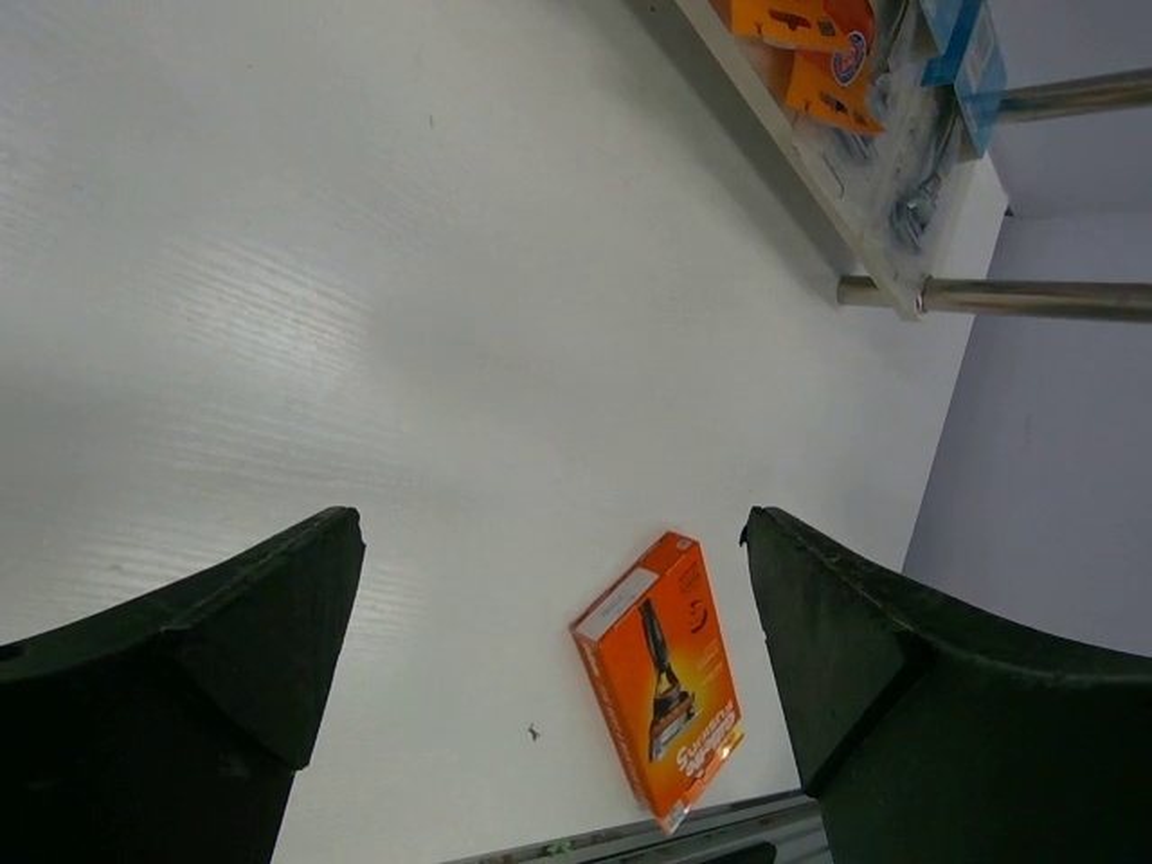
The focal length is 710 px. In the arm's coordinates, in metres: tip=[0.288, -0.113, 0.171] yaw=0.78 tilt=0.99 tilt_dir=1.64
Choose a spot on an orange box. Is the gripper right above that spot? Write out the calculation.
Orange box: pixel (650, 639)
Going straight down, the gripper lands at: (259, 426)
Offset right in the image ≈ 0.210 m
Offset up in the image ≈ -0.159 m
Image right, in the arm's axes = (cos(yaw), sin(yaw)) = (cos(0.78), sin(0.78)) = (0.711, 0.703)
Image up, in the arm's axes = (-sin(yaw), cos(yaw)) = (-0.703, 0.711)
Move = offset right × image right + offset up × image up = 0.210 × (0.711, 0.703) + (-0.159) × (-0.703, 0.711) = (0.261, 0.035) m
Target = tip + move = (0.288, -0.113) + (0.261, 0.035) = (0.549, -0.078) m
Distance to move = √(0.261² + 0.035²) = 0.263 m
Lined up (within 0.02 m)? 0.263 ≥ 0.02, so no
